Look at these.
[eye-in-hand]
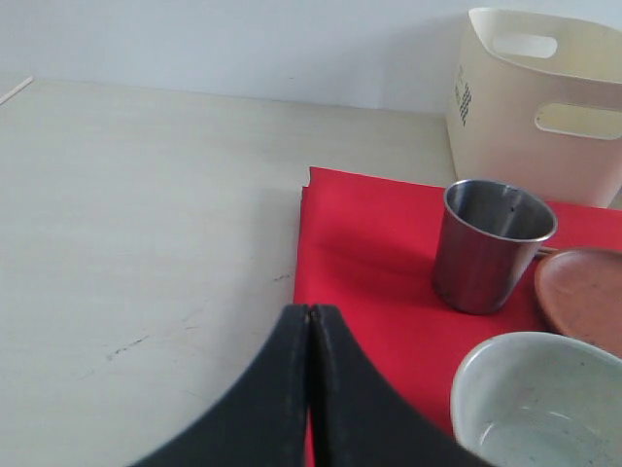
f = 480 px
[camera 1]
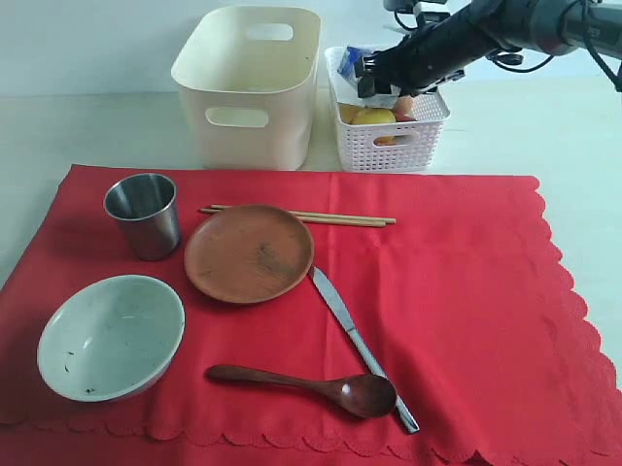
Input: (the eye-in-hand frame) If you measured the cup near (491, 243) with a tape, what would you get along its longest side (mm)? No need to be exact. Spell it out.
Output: ninety-nine millimetres
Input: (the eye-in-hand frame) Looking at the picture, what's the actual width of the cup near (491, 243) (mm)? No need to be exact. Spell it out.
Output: sixty-five millimetres
